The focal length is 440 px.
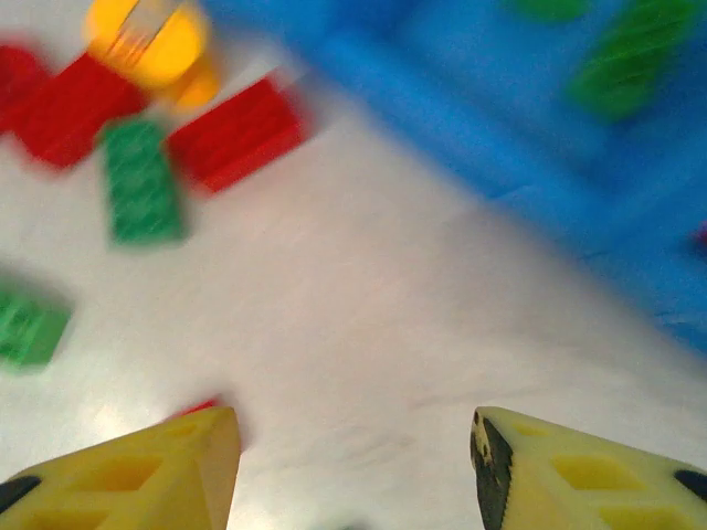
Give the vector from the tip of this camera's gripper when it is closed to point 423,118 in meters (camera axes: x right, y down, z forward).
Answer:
(0.029, -0.094, 0.080)

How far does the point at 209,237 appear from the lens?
0.753 ft

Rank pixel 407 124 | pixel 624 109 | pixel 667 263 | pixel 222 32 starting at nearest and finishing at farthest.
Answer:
pixel 667 263, pixel 407 124, pixel 624 109, pixel 222 32

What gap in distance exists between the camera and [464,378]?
0.701ft

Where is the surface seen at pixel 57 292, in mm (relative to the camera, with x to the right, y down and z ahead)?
(-156, 14, 231)

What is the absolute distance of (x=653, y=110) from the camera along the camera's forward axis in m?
0.196

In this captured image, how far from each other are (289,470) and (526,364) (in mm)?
128

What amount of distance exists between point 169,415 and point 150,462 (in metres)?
0.167

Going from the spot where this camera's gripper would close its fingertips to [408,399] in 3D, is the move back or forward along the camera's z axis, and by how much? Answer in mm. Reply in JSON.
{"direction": "forward", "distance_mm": 121}

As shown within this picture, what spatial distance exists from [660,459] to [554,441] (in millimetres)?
15

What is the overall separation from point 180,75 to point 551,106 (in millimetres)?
190

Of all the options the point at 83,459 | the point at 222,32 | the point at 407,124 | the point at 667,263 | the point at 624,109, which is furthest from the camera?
the point at 222,32

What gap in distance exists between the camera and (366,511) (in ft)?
0.684

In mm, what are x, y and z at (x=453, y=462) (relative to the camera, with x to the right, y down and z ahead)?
(51, 95, 209)

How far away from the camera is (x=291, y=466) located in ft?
0.699

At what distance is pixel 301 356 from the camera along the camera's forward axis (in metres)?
0.219

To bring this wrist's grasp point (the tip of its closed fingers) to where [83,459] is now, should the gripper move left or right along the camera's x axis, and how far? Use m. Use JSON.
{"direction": "left", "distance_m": 0.044}

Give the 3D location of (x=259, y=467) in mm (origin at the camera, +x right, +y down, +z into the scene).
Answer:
(-44, 100, 214)

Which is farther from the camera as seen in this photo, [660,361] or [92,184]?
[92,184]

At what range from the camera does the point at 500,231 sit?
8.71 inches

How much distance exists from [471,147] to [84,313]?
21.0cm

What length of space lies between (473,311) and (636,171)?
0.093m

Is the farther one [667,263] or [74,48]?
[74,48]

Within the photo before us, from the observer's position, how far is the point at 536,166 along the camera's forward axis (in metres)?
0.167

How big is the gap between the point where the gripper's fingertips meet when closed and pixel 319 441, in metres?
0.132

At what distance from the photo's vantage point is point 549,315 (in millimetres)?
215

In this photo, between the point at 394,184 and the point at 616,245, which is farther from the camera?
the point at 394,184
